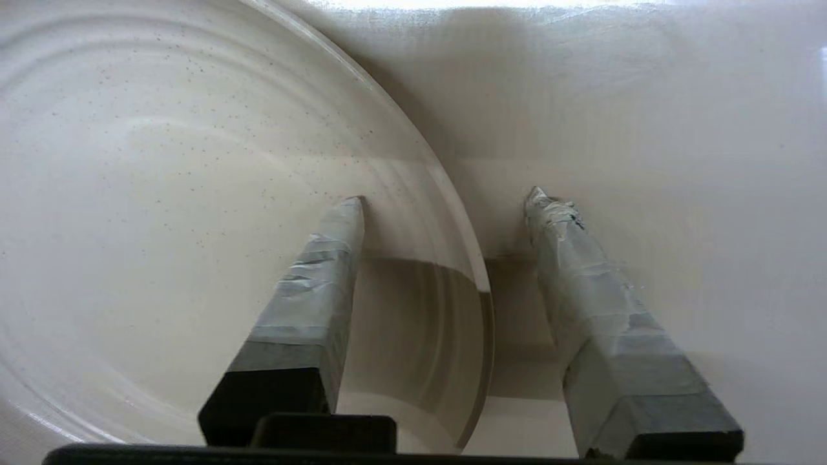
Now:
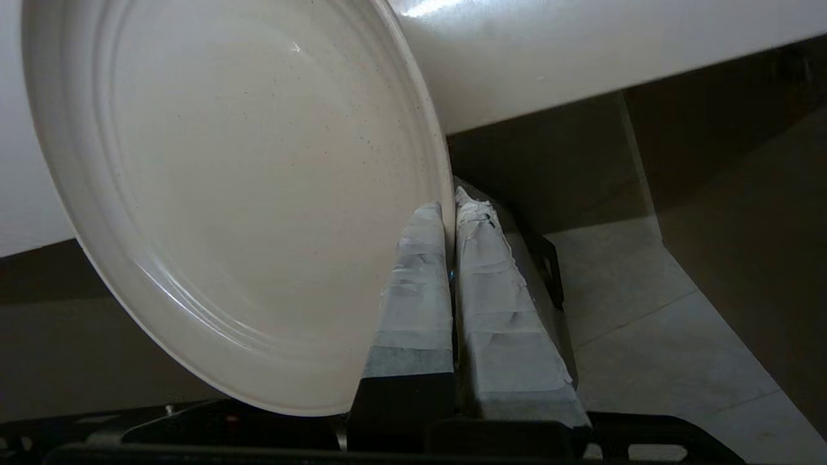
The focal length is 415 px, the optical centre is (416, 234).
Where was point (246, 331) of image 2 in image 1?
out of view
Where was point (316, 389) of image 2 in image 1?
out of view
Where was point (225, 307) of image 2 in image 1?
out of view
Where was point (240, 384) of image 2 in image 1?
out of view
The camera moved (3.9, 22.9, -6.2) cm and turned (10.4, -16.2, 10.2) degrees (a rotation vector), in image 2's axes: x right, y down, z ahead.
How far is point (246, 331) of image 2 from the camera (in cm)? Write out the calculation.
Same point in image 1: out of view, so can't triangulate
Depth ≈ 19.3 cm
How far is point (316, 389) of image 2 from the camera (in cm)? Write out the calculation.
Same point in image 1: out of view, so can't triangulate
Depth ≈ 17.6 cm
